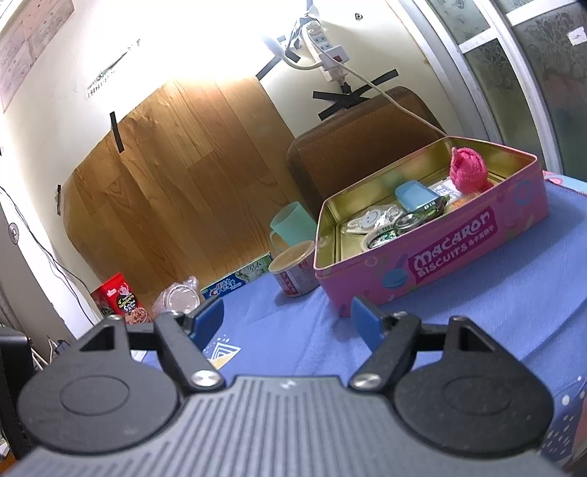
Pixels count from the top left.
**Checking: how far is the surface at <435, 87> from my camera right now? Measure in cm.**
55.2 cm

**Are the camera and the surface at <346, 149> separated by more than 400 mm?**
Yes

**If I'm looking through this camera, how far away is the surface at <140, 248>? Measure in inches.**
28.7 in

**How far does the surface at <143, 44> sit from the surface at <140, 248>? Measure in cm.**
60.2 cm

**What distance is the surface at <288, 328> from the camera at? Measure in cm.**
35.1 cm

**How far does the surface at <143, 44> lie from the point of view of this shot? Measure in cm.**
54.9 cm

